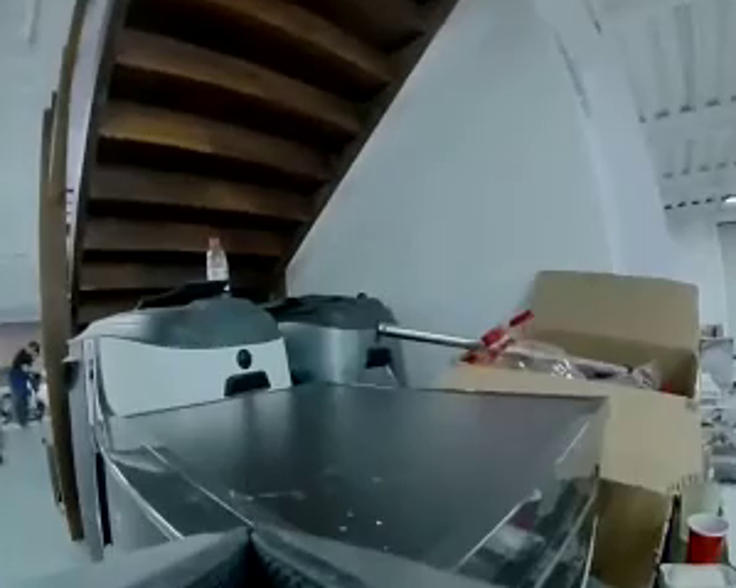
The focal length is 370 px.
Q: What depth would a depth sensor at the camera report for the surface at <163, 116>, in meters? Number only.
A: 1.22
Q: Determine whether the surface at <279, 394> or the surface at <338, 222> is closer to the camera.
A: surface at <279, 394>
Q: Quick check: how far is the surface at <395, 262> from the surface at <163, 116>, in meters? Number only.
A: 1.16
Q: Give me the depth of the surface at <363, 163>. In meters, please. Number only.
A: 1.84
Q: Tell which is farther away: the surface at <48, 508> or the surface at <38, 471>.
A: surface at <38, 471>
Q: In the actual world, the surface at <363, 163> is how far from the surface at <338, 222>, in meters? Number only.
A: 0.32
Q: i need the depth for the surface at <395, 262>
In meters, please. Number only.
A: 1.78
